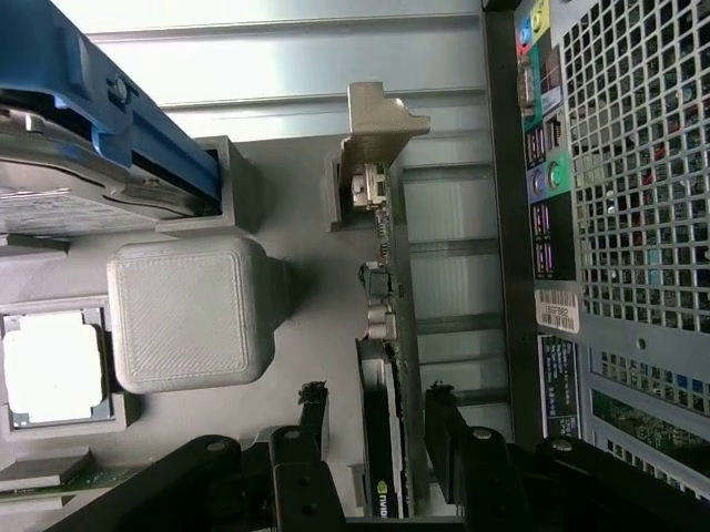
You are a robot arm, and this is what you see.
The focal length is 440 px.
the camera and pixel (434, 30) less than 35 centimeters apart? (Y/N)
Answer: Y
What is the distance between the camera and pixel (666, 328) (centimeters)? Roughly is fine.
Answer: around 13 centimeters
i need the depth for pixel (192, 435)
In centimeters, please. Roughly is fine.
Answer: around 22 centimeters
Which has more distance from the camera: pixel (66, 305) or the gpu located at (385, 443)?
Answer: pixel (66, 305)
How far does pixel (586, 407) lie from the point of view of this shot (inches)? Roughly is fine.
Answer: around 8 inches
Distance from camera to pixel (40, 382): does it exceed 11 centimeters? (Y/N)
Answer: Y
